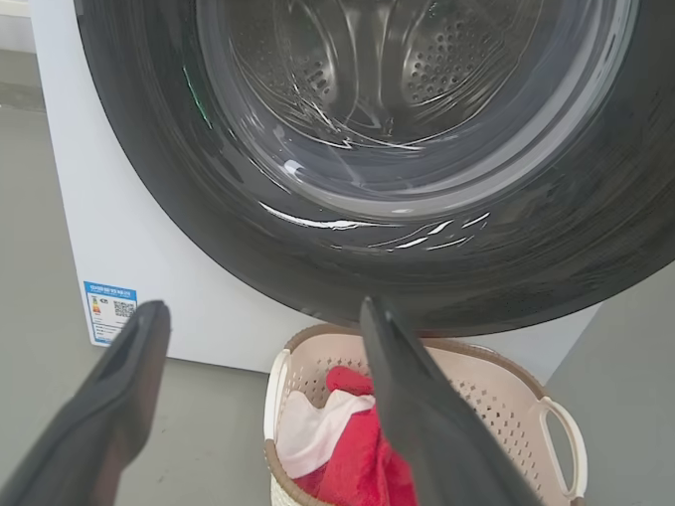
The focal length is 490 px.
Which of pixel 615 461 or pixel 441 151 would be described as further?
pixel 615 461

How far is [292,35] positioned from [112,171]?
0.223 meters

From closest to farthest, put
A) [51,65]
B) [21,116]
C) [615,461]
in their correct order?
[51,65]
[615,461]
[21,116]

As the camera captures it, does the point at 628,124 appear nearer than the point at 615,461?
Yes

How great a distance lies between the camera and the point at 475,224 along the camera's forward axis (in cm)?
49.5

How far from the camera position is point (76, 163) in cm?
46.9

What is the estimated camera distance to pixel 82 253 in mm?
533

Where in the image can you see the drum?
[414, 57]

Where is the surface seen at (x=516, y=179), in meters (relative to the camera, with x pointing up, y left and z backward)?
(0.070, -0.168, -0.494)

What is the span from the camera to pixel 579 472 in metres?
0.516

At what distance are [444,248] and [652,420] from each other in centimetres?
54.5

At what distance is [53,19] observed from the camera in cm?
38.4

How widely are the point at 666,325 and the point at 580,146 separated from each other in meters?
0.714

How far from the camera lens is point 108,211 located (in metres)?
0.502

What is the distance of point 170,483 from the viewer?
0.508 metres

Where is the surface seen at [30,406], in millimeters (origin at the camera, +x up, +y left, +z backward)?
(-183, 364, -527)

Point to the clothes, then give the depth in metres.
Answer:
(354, 474), 0.439 metres

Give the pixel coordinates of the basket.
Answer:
(563, 425)

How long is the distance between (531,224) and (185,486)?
1.474 ft

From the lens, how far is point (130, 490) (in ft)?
1.604
